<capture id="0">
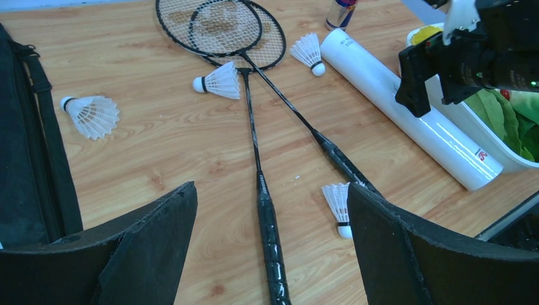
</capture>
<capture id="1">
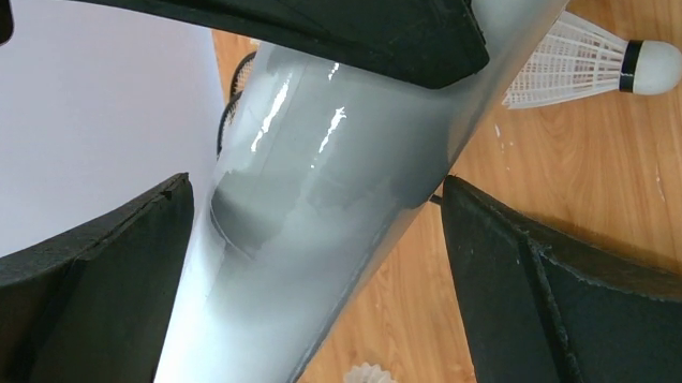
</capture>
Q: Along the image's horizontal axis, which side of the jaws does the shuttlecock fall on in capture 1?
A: Right.
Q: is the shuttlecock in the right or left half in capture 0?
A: Left.
